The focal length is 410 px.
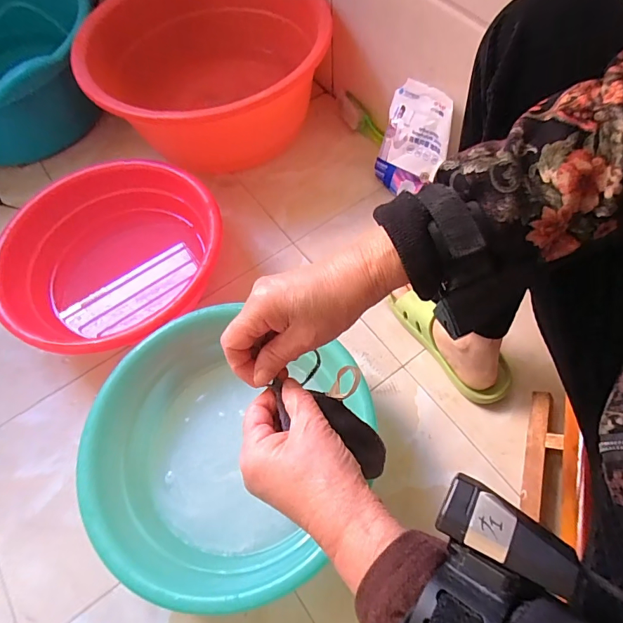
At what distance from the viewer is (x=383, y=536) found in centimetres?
22.1

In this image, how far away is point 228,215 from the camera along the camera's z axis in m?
0.781

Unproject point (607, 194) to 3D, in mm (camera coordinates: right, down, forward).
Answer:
(179, -70, 242)

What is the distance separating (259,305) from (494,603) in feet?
0.682

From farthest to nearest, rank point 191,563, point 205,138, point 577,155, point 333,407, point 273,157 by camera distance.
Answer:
1. point 273,157
2. point 205,138
3. point 191,563
4. point 333,407
5. point 577,155

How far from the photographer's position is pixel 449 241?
0.258 m

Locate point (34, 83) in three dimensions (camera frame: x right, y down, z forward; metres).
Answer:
(-0.474, -0.390, 0.734)

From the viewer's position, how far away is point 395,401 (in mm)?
595

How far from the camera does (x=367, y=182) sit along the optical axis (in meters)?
0.780

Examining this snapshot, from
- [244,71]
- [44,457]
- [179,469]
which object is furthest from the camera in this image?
[244,71]

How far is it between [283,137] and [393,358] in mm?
445

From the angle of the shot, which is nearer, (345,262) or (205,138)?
(345,262)

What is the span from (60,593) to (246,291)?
48.3cm

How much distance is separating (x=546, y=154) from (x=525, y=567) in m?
0.233

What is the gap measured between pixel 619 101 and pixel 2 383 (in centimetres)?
82.7

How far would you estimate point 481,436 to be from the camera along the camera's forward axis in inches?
21.99

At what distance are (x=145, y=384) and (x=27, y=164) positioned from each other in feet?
2.137

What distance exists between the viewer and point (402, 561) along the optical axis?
21.0 cm

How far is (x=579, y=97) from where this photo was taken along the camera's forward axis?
0.800ft

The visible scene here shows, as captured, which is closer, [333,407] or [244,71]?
[333,407]

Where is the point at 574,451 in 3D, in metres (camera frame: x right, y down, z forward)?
(0.263, 0.140, 0.396)

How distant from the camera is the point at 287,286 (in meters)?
0.278

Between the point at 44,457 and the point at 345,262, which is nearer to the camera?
the point at 345,262
